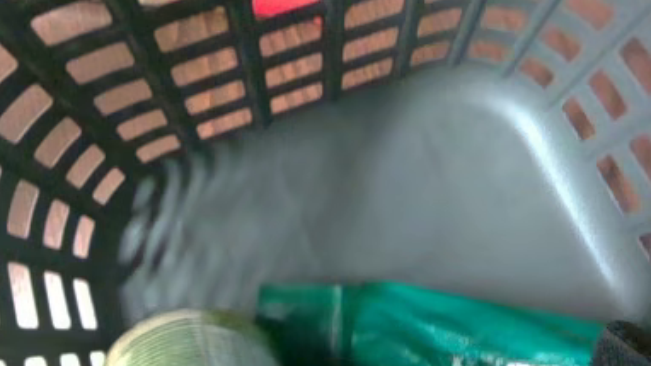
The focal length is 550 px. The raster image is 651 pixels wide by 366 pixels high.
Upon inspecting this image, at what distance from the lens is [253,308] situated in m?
0.252

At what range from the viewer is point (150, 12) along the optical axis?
16.6 centimetres

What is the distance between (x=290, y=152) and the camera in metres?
0.271

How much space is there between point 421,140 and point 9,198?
7.21 inches

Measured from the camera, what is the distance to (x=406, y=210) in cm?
26.8

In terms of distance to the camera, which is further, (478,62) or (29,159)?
(478,62)

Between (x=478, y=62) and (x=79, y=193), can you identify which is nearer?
(x=79, y=193)

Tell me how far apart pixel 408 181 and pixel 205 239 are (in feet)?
0.332

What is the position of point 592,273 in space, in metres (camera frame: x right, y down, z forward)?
(0.123, 0.042, 0.263)

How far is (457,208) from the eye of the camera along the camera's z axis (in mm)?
269

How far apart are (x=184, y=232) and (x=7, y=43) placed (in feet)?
0.424

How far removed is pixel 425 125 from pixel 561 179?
7.0cm

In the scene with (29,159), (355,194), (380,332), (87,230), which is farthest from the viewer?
(355,194)

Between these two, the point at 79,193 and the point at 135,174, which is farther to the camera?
the point at 135,174

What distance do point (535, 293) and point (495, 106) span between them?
9.2 centimetres

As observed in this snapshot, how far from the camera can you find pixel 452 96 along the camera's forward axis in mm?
279

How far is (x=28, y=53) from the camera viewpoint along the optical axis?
0.525ft

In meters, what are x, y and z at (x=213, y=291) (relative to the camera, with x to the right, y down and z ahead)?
(-0.052, 0.050, 0.254)

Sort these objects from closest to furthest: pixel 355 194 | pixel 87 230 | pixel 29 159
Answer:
1. pixel 29 159
2. pixel 87 230
3. pixel 355 194

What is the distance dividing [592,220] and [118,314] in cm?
22.5

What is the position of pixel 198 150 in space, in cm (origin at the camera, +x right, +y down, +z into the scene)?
(-6.2, -1.6, 26.6)

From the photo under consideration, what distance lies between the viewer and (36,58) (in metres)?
0.163

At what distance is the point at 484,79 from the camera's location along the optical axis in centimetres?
28.0
